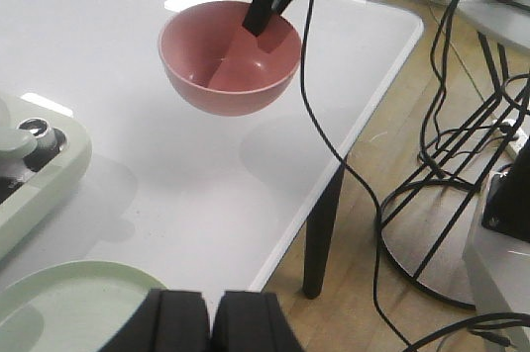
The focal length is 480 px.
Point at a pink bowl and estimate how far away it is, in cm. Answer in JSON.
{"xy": [227, 71], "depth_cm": 49.9}
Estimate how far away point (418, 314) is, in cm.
132.9
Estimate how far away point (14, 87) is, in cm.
62.6
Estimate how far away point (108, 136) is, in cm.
56.0
